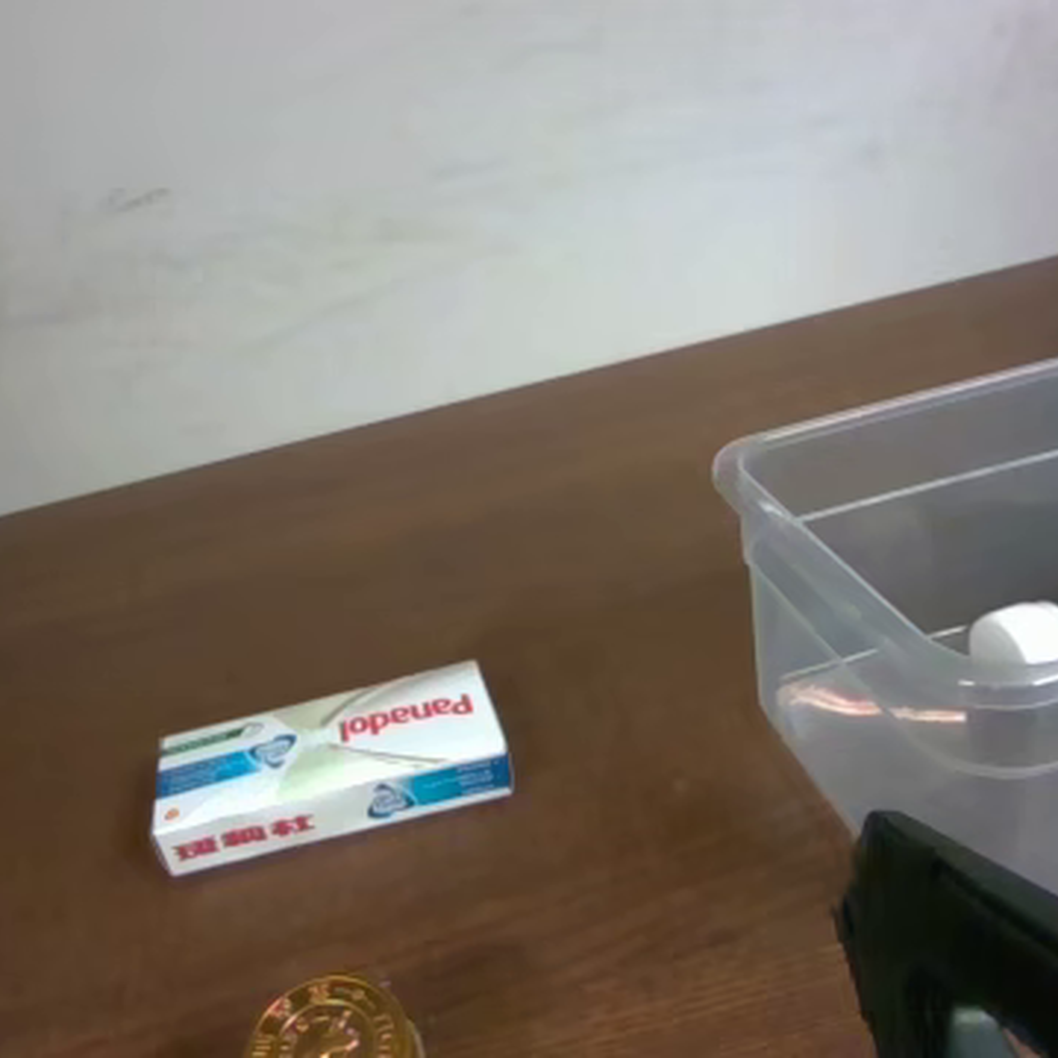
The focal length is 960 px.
Question: how far away is the white cap at pixel (x=1027, y=633) from the camera in this shot
Use centimeters. Round it. Use a full sentence.
Answer: The white cap at pixel (x=1027, y=633) appears at a camera distance of 29 centimetres.

Question: what depth is the box at pixel (x=380, y=753) at
Use centimeters. Round it. Use a full sentence.
Answer: The distance from the camera to the box at pixel (x=380, y=753) comes out to 33 centimetres.

Question: how wide is the box at pixel (x=380, y=753), more than 10 centimetres? Answer yes or no.
Answer: No.

Question: The box at pixel (x=380, y=753), length end to end in centimeters? Round it. Use a full sentence.
Answer: End to end, the box at pixel (x=380, y=753) spans about 12 centimetres.

Question: How far do you reckon the white cap at pixel (x=1027, y=633) is from the box at pixel (x=380, y=753) in centimeters? Round it. Use a full sentence.
Answer: Measured in 3D, the distance from the white cap at pixel (x=1027, y=633) to the box at pixel (x=380, y=753) is 20 centimetres.

